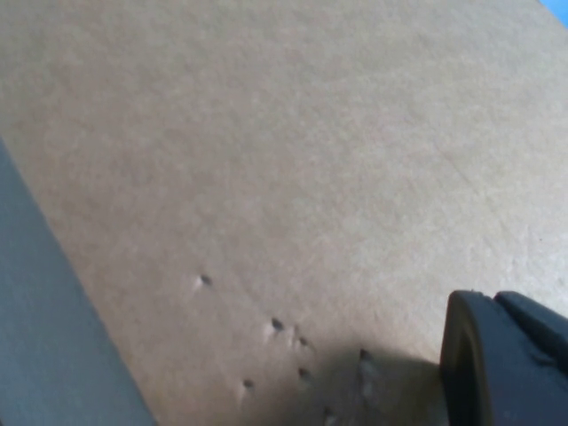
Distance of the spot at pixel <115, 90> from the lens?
Roughly 12.2 cm

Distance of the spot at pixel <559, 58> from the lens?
Roughly 24.1 cm

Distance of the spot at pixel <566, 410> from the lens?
Roughly 7.0 cm

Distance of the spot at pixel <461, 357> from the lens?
Roughly 9.5 cm

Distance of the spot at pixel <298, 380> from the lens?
Roughly 10.4 cm

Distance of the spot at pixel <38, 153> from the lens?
Roughly 10.7 cm

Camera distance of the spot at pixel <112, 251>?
Roughly 10.2 cm

